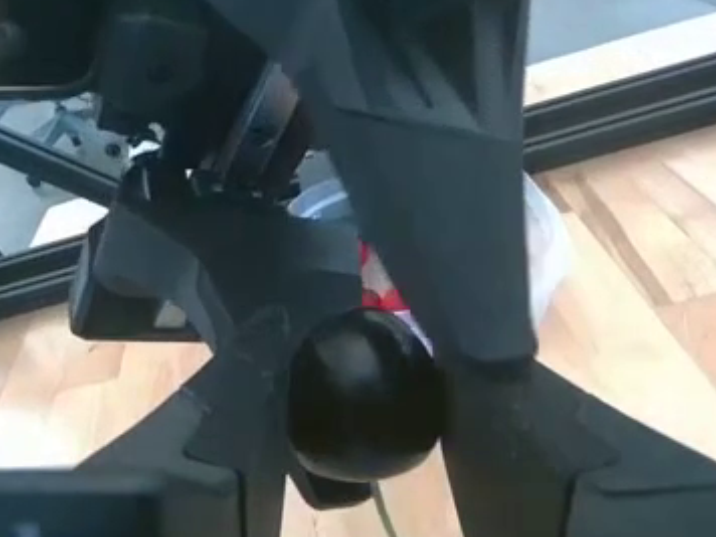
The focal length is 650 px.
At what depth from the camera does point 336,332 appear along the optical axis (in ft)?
0.324

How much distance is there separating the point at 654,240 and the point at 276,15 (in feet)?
1.262

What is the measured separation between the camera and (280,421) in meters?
0.093

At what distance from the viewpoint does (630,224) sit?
0.447m

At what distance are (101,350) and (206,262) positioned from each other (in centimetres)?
38.4

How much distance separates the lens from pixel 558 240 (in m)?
0.381

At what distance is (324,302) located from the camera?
132 mm

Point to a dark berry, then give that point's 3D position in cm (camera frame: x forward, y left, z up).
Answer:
(361, 397), at (9.4, 0.0, -1.8)

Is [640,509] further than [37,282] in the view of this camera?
No

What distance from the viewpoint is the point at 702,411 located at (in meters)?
0.324

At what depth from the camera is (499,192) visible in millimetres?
91

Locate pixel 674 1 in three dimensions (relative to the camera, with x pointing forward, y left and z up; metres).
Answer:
(2.739, -1.299, 1.106)

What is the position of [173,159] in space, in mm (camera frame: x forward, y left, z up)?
(151, 44, 26)

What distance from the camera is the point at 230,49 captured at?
0.143m

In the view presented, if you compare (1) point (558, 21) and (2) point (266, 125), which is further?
(1) point (558, 21)

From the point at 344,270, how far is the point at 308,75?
0.054 meters

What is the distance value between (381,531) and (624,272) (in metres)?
0.219

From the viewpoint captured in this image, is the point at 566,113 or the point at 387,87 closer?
the point at 387,87
